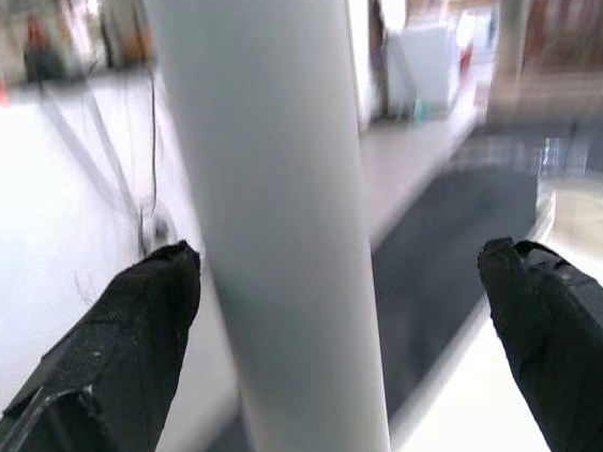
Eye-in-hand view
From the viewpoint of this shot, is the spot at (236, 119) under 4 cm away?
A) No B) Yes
A
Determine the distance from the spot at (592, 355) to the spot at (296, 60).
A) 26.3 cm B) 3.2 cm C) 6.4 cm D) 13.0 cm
C
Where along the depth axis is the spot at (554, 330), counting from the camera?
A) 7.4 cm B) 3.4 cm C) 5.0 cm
A
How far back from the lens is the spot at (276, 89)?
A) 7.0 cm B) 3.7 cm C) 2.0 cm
A
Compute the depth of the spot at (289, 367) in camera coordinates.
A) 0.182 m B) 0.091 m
B
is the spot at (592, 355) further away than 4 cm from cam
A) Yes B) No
A
